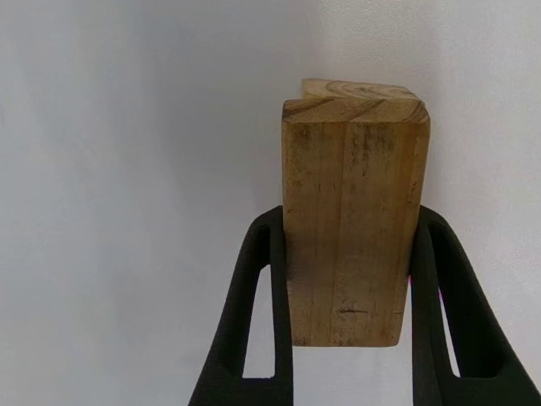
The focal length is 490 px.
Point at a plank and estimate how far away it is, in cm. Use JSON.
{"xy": [357, 122], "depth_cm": 11.4}
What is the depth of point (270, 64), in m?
0.16
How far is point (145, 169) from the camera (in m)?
0.18
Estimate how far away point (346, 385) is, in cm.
22.2
